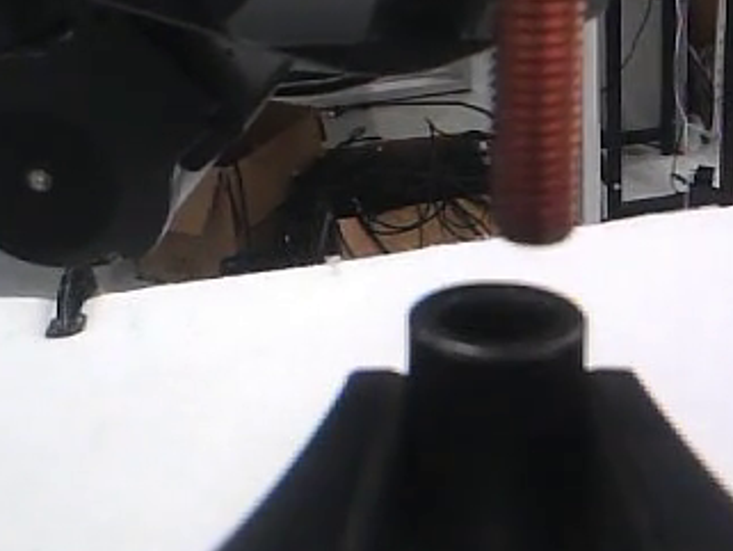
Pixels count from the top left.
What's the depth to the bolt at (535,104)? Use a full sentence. Seen from the camera, the bolt at (535,104) lies at a depth of 0.113 meters.
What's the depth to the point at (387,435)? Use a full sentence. Seen from the camera, the point at (387,435) lies at a depth of 0.103 meters.
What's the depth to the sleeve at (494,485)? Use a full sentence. Seen from the camera, the sleeve at (494,485) lies at a depth of 0.106 meters.
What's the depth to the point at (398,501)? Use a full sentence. Seen from the camera, the point at (398,501) lies at a depth of 0.107 meters.
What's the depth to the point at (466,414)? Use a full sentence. Seen from the camera, the point at (466,414) lies at a depth of 0.104 meters.
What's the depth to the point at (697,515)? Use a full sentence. Seen from the camera, the point at (697,515) lies at a depth of 0.088 meters.
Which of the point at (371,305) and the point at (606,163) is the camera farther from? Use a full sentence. Out of the point at (371,305) and the point at (606,163), the one further from the camera is the point at (606,163).
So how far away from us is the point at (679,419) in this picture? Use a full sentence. Seen from the camera, the point at (679,419) lies at a depth of 0.568 meters.
